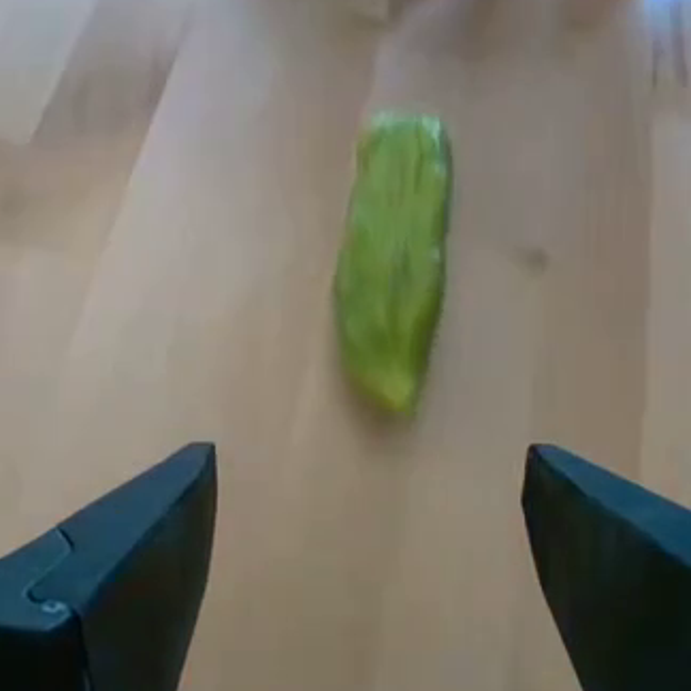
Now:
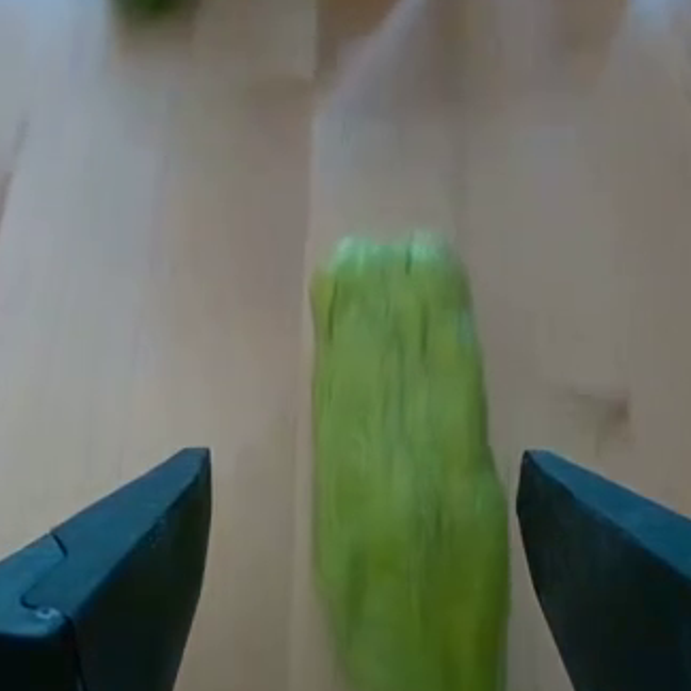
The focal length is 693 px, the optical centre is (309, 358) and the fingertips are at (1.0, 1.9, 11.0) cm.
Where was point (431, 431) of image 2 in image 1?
[412, 221]
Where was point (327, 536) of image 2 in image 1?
[344, 269]
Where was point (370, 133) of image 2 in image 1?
[417, 63]
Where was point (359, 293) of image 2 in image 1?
[385, 142]
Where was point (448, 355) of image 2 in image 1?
[430, 183]
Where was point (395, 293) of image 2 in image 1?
[406, 145]
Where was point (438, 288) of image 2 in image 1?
[431, 145]
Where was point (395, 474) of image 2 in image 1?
[388, 237]
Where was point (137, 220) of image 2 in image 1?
[253, 97]
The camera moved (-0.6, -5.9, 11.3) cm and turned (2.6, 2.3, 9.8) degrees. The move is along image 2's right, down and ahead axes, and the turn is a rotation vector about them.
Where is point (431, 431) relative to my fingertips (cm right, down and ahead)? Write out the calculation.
Same point in image 1: (412, 221)
Lens distortion: small
With the camera's turn undone = (412, 221) rotated by (-2.6, -2.3, -9.8) degrees = (361, 241)
Parallax in y = 241 − 431 = -190 px
Pixels from centre = 241 − 358 = -117 px
Depth = (focal length × move down − pixels from centre × move ahead) / parallax = (693 × (-5.9) − (-117) × 11.3) / (-190) = (-4088.7 − (-1322.1)) / (-190) = -2766.6 / (-190) = 14.6 cm
Right of the camera = (x − centre x) × depth / focal length = (431 − 309) × 14.6 / 693 = 2.6 cm
Down from the camera = (y − centre y) × depth / focal length = (431 − 358) × 14.6 / 693 = 1.5 cm
Offset = (right, down, depth) − fingertips = (2.6, 1.5, 14.6) − (1.0, 1.9, 11.0) = (1.6, -0.4, 3.6) cm
Would closing now pinch that exact spot? no
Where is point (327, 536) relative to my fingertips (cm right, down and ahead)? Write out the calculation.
Same point in image 1: (344, 269)
Lens distortion: small
With the camera's turn undone = (344, 269) rotated by (-2.6, -2.3, -9.8) degrees = (303, 298)
Parallax in y = 298 − 536 = -238 px
Pixels from centre = 298 − 358 = -60 px
Depth = (focal length × move down − pixels from centre × move ahead) / parallax = (693 × (-5.9) − (-60) × 11.3) / (-238) = (-4088.7 − (-678)) / (-238) = -3410.7 / (-238) = 14.3 cm
Right of the camera = (x − centre x) × depth / focal length = (327 − 309) × 14.3 / 693 = 0.4 cm
Down from the camera = (y − centre y) × depth / focal length = (536 − 358) × 14.3 / 693 = 3.7 cm
Offset = (right, down, depth) − fingertips = (0.4, 3.7, 14.3) − (1.0, 1.9, 11.0) = (-0.6, 1.8, 3.3) cm
Would closing now pinch that exact spot? no
